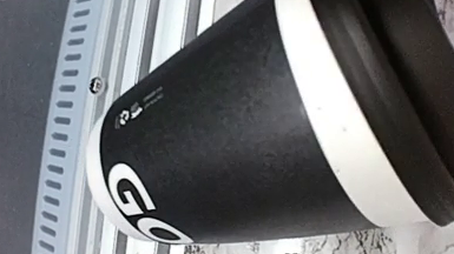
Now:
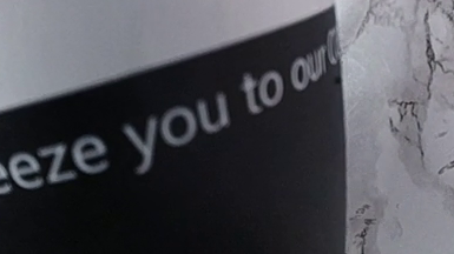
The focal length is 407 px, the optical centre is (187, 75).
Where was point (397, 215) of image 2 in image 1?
hidden
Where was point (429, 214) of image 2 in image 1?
hidden
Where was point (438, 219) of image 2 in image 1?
hidden
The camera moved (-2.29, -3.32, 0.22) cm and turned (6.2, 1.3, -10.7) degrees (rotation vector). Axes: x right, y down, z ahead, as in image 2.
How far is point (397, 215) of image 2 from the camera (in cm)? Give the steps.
Match in image 1: hidden, so can't triangulate
Estimated depth ≈ 15.2 cm
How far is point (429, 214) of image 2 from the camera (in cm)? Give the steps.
Match in image 1: hidden, so can't triangulate
Estimated depth ≈ 14.5 cm
